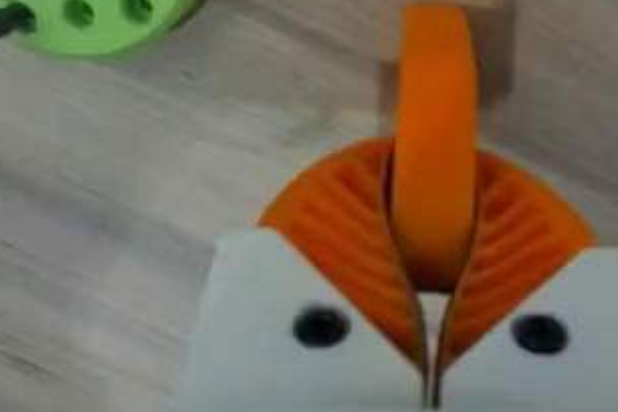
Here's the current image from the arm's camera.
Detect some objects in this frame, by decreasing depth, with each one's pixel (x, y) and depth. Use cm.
black screw: [318, 328]; 10.5 cm
black screw: [540, 334]; 10.2 cm

